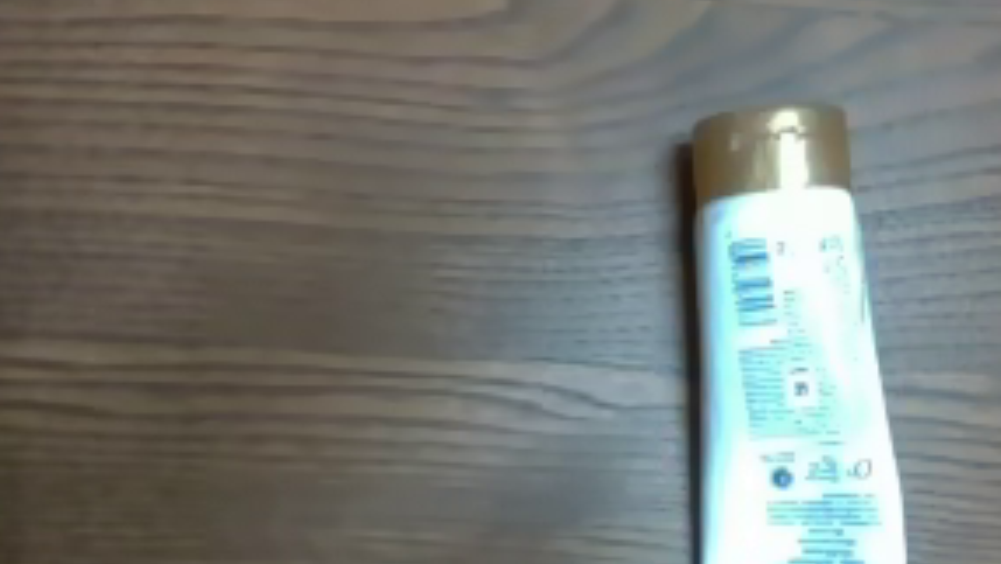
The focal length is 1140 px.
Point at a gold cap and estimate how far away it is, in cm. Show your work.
Position in the image: (775, 152)
Edges: (693, 161), (845, 143)
Size in pixels = √((845 − 693)² + (161 − 143)²) = 153 px
True size ≈ 4.5 cm
Distance = focal length × true size / size in pixels = 1140 × 4.5 / 153 = 33.5 cm
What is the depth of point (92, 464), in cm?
34.7
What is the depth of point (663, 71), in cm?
37.2
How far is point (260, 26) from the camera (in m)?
0.36
